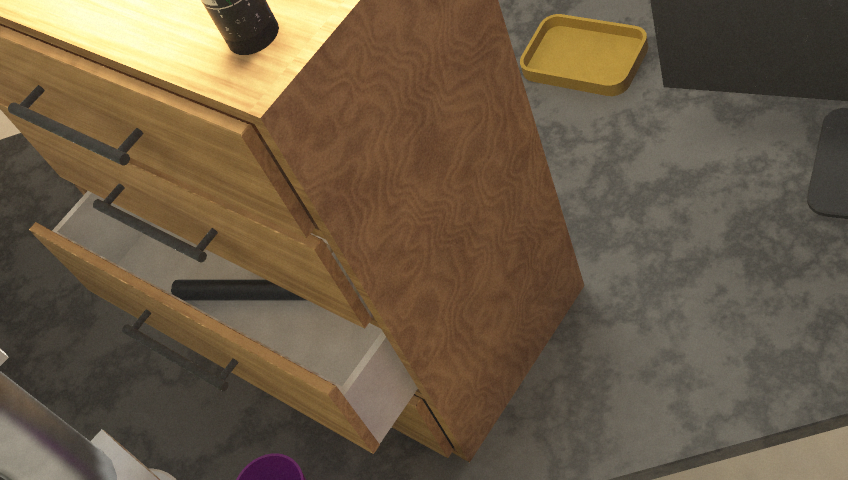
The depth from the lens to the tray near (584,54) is 1.6 m.
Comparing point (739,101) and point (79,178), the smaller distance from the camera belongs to point (79,178).
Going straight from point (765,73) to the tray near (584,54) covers 0.4 m.
